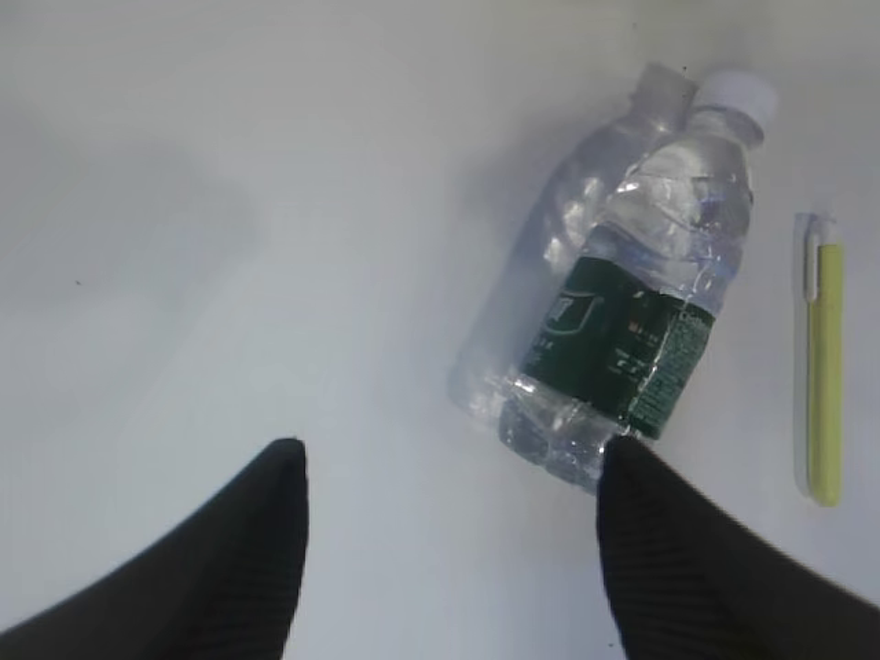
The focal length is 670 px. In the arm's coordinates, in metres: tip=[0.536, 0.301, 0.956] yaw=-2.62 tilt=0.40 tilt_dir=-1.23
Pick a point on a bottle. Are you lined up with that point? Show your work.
Bottle: at (640, 301)
Where the gripper would land: (415, 388)
Offset right in the picture ~ 0.081 m
Offset up in the picture ~ 0.038 m
Picture right, in the arm's axes = (cos(yaw), sin(yaw)) = (cos(-2.62), sin(-2.62)) = (-0.867, -0.498)
Picture up, in the arm's axes = (-sin(yaw), cos(yaw)) = (0.498, -0.867)
Move = offset right * picture right + offset up * picture up = 0.081 * (-0.867, -0.498) + 0.038 * (0.498, -0.867) = (-0.051, -0.073) m
New position = tip + move = (0.536, 0.301) + (-0.051, -0.073) = (0.485, 0.228) m
Length of the move = sqrt((-0.051)**2 + (-0.073)**2) = 0.089 m
Lined up (within 0.02 m)? 0.089 >= 0.02, so no
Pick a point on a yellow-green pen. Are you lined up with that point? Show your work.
Yellow-green pen: at (822, 363)
Where the gripper would land: (415, 388)
Offset right in the picture ~ 0.183 m
Offset up in the picture ~ 0.013 m
Picture right, in the arm's axes = (cos(yaw), sin(yaw)) = (cos(-2.62), sin(-2.62)) = (-0.867, -0.498)
Picture up, in the arm's axes = (-sin(yaw), cos(yaw)) = (0.498, -0.867)
Move = offset right * picture right + offset up * picture up = 0.183 * (-0.867, -0.498) + 0.013 * (0.498, -0.867) = (-0.152, -0.102) m
New position = tip + move = (0.536, 0.301) + (-0.152, -0.102) = (0.384, 0.199) m
Length of the move = sqrt((-0.152)**2 + (-0.102)**2) = 0.183 m
Lined up (within 0.02 m)? 0.183 >= 0.02, so no
